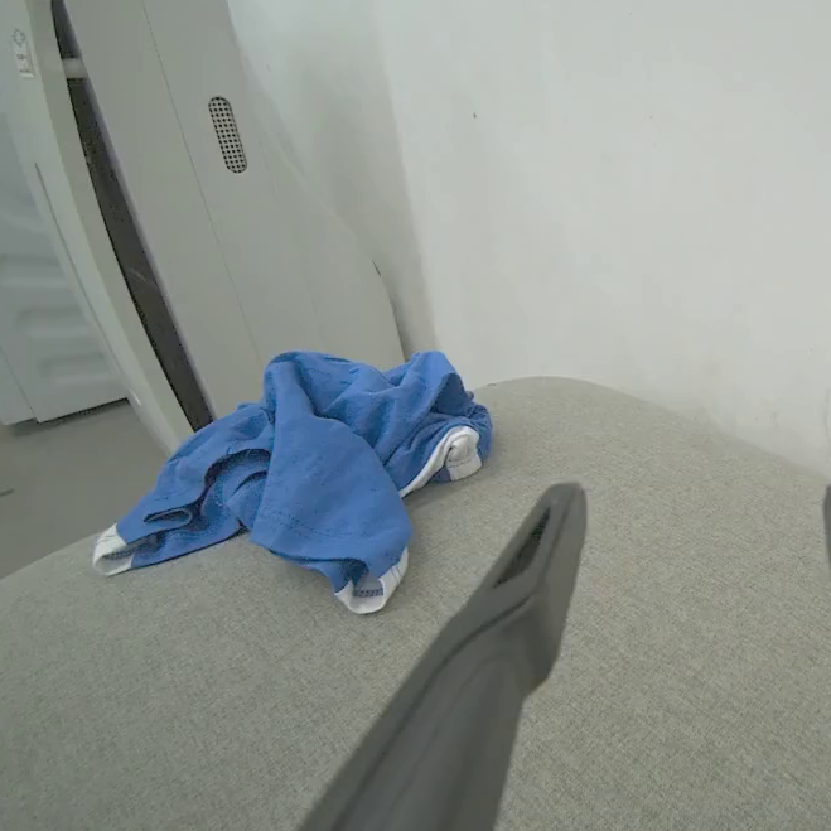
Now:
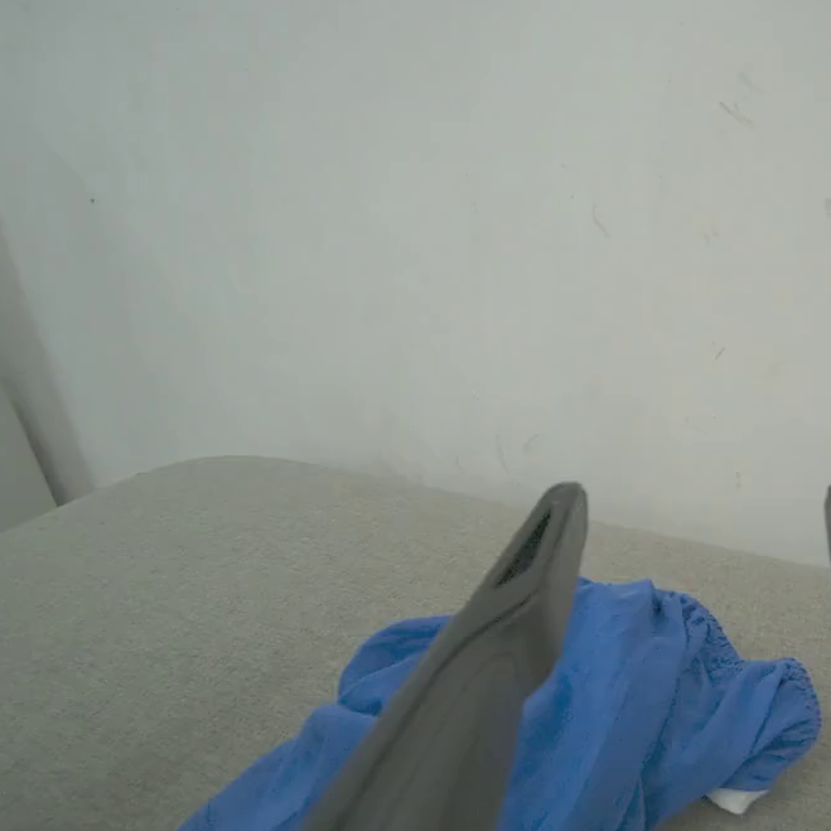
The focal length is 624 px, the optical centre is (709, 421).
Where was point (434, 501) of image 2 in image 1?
[770, 468]
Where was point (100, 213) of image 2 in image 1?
[478, 127]
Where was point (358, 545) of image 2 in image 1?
[703, 509]
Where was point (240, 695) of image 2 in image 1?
[599, 682]
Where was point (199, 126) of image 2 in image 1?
[578, 37]
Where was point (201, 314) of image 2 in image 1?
[552, 233]
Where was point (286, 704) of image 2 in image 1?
[649, 711]
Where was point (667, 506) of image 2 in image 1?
out of view
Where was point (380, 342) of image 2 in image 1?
[719, 279]
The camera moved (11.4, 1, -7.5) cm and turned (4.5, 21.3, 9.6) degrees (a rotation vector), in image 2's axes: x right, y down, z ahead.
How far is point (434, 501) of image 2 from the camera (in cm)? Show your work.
Match in image 1: (770, 468)
Lens distortion: small
Without the rotation = (770, 468) rotated by (-4.5, -21.3, -9.6) degrees = (546, 529)
Disparity in x = 546 - 434 = 112 px
Pixels from centre = 546 - 709 = -163 px
Depth = (focal length * move right - pixels from centre * move ahead) / disparity = (624 * 11.4 - (-163) * (-7.5)) / 112 = (7113.6 - 1222.5) / 112 = 5891.1 / 112 = 52.6 cm
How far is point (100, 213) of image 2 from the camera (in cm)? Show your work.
Match in image 1: (478, 127)
Lens distortion: too large to triangulate
Depth by eye ≈ 69.4 cm
